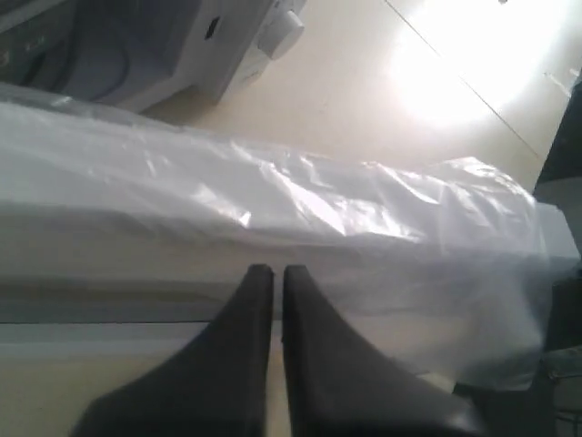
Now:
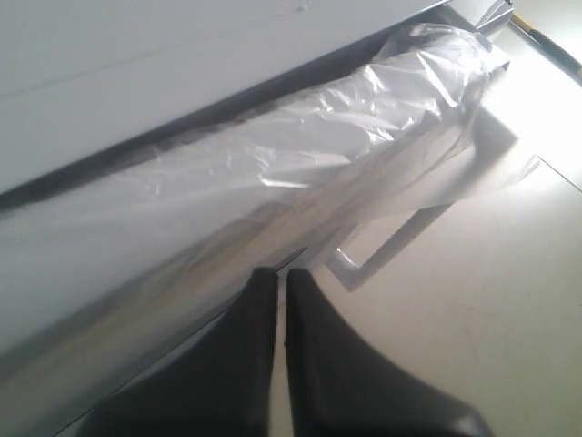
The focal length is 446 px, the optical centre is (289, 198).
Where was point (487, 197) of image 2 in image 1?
[386, 99]
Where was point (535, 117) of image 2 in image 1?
[444, 32]
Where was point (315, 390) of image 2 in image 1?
on the gripper
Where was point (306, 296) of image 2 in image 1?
on the gripper
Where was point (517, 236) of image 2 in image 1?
[407, 135]
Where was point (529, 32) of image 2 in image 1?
out of view
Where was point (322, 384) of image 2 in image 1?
on the gripper
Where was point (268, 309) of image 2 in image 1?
on the gripper
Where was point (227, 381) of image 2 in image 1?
on the gripper
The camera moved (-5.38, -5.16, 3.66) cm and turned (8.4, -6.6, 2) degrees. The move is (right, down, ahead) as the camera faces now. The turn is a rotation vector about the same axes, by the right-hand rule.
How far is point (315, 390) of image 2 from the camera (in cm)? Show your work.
In image 1: it moves with the camera, so can't triangulate
Estimated depth ~ 6.4 cm
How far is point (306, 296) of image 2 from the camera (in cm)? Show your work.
In image 1: it moves with the camera, so can't triangulate
Estimated depth ~ 9.8 cm
